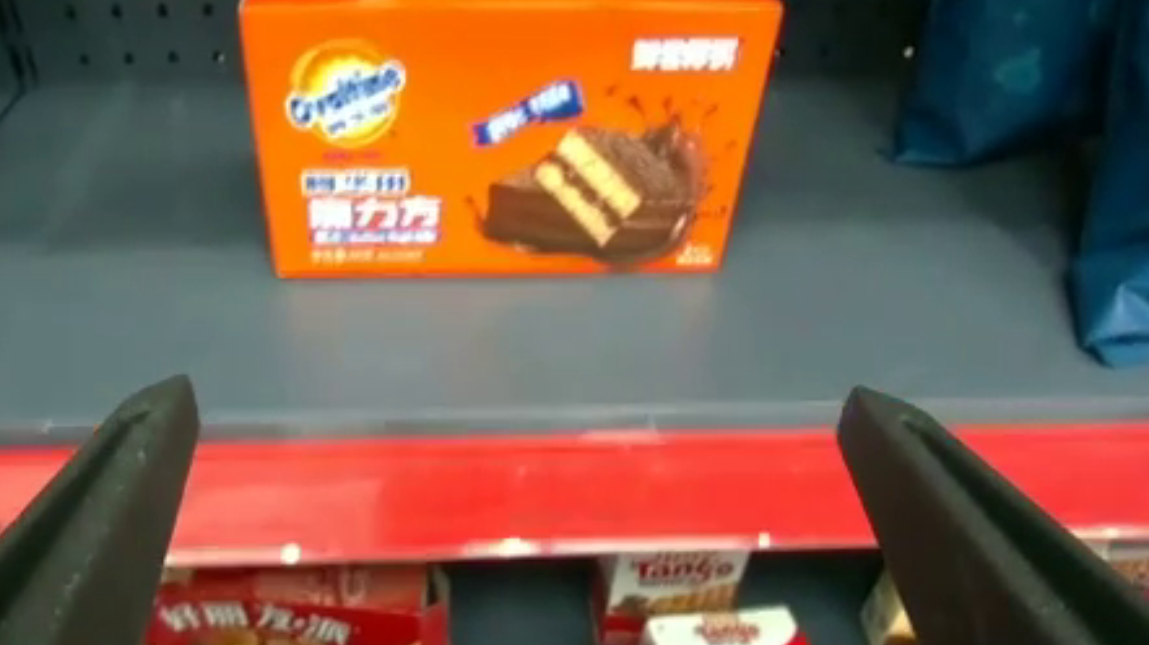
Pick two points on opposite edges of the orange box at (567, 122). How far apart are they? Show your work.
Physical size ≈ 17.5 cm
Edge pixels: (253, 122), (755, 122)
Size in the image = 755 − 253 = 502 px
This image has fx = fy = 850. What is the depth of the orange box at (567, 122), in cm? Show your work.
Distance from the camera = focal length × physical size ÷ size in the image = 850 × 17.5 ÷ 502 = 29.6 cm
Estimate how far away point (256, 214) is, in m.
0.379
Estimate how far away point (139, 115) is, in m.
0.461
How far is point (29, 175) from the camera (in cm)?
40.8
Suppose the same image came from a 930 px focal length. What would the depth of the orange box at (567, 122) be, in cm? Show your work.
Distance from the camera = focal length × physical size ÷ size in the image = 930 × 17.5 ÷ 502 = 32.4 cm
